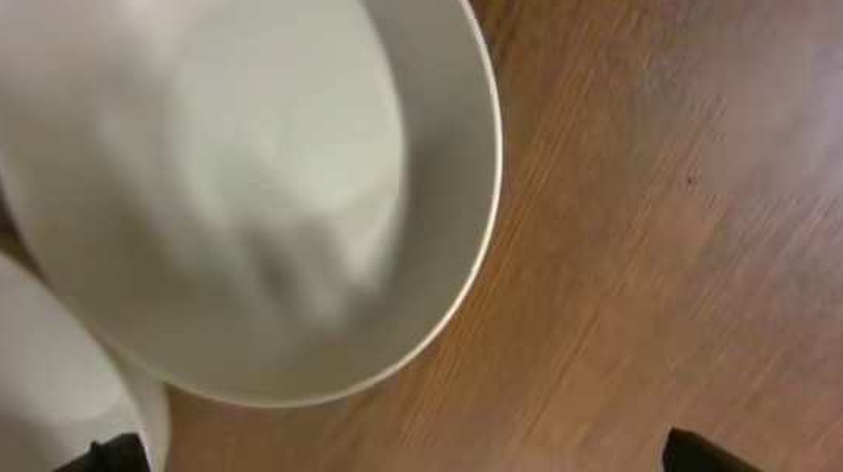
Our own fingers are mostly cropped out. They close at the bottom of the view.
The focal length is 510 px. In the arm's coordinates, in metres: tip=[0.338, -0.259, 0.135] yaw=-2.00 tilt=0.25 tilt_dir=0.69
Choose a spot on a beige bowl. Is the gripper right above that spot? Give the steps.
Beige bowl: at (243, 167)
Going straight down, the gripper lands at: (455, 293)
Offset right in the image ≈ -0.105 m
Offset up in the image ≈ 0.035 m
Image right, in the arm's axes = (cos(yaw), sin(yaw)) = (cos(-2.00), sin(-2.00)) = (-0.416, -0.909)
Image up, in the arm's axes = (-sin(yaw), cos(yaw)) = (0.909, -0.416)
Move = offset right × image right + offset up × image up = -0.105 × (-0.416, -0.909) + 0.035 × (0.909, -0.416) = (0.075, 0.081) m
New position = tip + move = (0.338, -0.259) + (0.075, 0.081) = (0.413, -0.178) m
Length of the move = √(0.075² + 0.081²) = 0.110 m
Lined up (within 0.02 m)? 0.110 ≥ 0.02, so no
